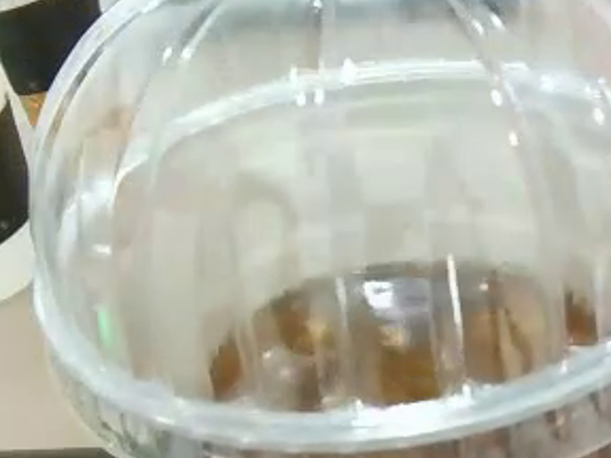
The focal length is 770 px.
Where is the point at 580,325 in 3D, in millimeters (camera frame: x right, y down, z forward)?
(27, 9, 72)

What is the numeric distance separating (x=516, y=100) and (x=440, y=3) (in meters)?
0.014

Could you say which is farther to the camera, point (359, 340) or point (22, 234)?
point (22, 234)

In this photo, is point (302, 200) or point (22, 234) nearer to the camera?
point (302, 200)

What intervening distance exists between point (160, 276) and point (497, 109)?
39mm

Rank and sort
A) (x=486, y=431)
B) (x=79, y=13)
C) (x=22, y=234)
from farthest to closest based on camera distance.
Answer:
(x=79, y=13), (x=22, y=234), (x=486, y=431)

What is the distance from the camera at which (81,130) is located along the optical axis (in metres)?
0.088

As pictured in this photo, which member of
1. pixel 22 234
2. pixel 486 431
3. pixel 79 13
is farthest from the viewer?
pixel 79 13

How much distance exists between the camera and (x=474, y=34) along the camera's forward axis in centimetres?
7.8

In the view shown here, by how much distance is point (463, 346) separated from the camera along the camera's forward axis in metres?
0.073

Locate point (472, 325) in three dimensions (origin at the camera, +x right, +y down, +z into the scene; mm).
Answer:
(16, 9, 73)

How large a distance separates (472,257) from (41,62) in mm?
425

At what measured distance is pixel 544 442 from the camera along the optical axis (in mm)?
72

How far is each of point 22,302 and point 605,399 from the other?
1.138ft

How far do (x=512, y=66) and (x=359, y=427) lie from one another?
0.131 feet

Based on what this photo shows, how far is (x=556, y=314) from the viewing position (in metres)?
0.073

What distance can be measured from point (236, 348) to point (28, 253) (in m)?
0.329

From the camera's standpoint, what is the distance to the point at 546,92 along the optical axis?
77mm

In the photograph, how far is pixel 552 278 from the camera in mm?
73

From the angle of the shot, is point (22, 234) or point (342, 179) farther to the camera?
point (22, 234)

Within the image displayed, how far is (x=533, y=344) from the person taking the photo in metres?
0.072

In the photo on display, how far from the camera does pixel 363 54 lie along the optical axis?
0.259 feet

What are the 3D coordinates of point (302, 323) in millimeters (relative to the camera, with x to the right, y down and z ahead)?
(0, 9, 76)
